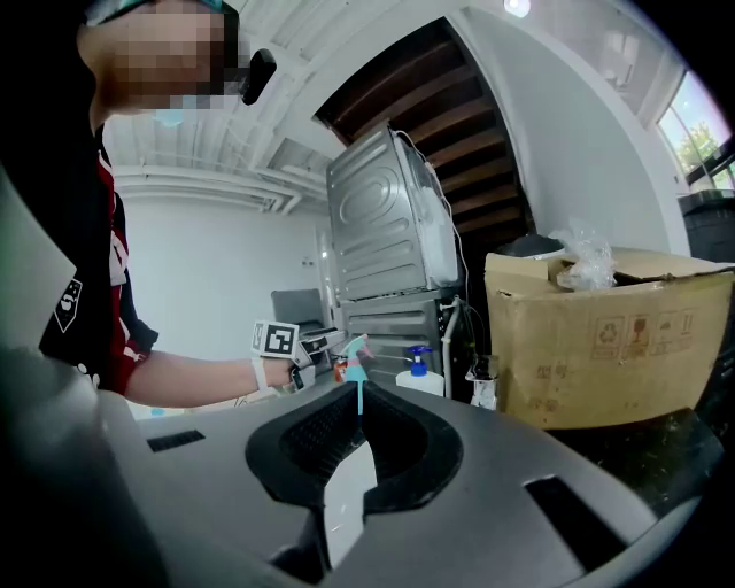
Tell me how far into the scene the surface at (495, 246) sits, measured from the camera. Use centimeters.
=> 171.8 cm
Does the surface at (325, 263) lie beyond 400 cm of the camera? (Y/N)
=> N
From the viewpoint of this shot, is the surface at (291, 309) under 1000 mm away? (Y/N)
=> N
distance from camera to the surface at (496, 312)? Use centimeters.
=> 29.4 cm
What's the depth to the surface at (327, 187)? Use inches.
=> 35.8 in
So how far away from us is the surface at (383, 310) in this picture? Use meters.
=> 0.730 m
